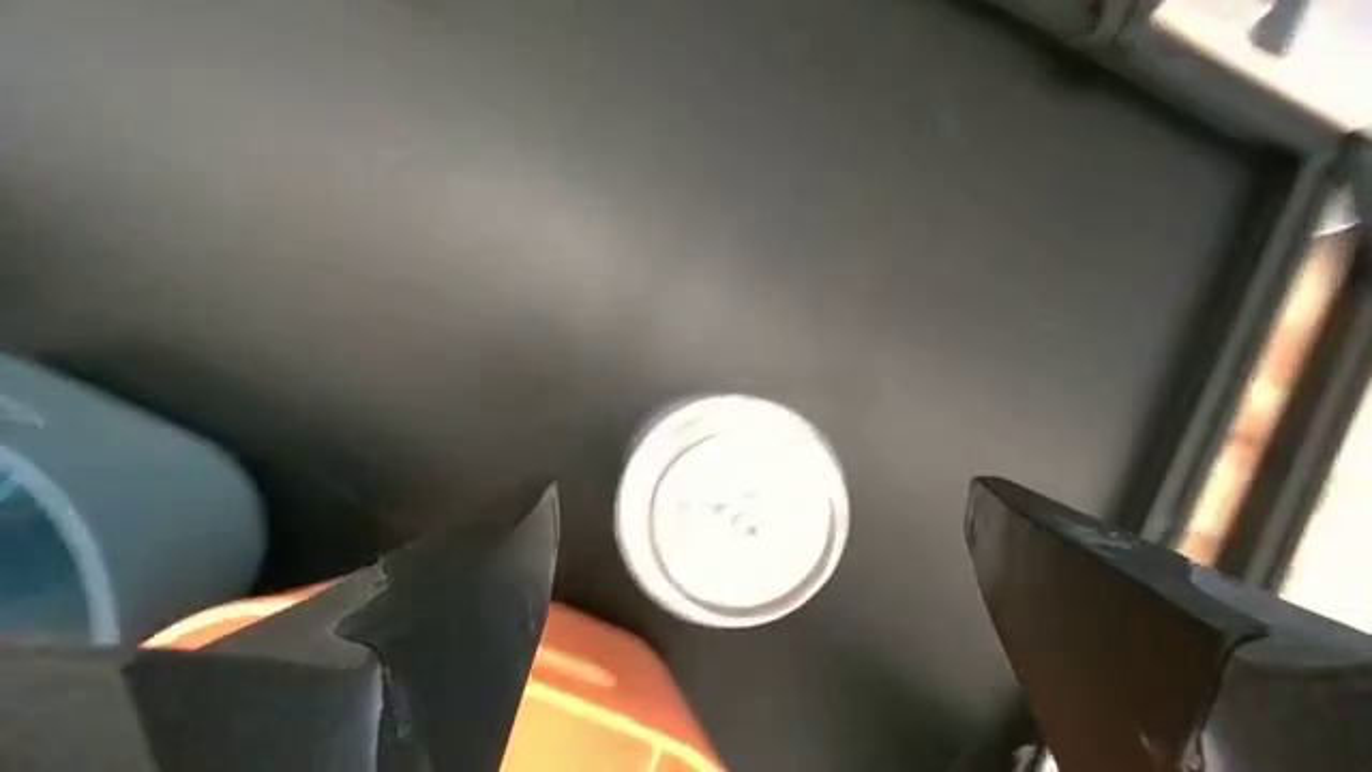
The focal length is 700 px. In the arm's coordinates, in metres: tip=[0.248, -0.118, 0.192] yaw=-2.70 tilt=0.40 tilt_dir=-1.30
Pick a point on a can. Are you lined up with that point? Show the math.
Can: pixel (734, 511)
Going straight down, the gripper lands at: (713, 469)
Error right in the image ≈ 0.006 m
Error up in the image ≈ -0.012 m
Image right, in the arm's axes = (cos(yaw), sin(yaw)) = (cos(-2.70), sin(-2.70)) = (-0.904, -0.427)
Image up, in the arm's axes = (-sin(yaw), cos(yaw)) = (0.427, -0.904)
Move = error right · image right + error up · image up = 0.006 · (-0.904, -0.427) + (-0.012) · (0.427, -0.904) = (-0.011, 0.008) m
Target = tip + move = (0.248, -0.118) + (-0.011, 0.008) = (0.237, -0.110) m
Distance to move = √((-0.011)² + 0.008²) = 0.014 m
Lined up (within 0.02 m)? 0.014 < 0.02, so yes
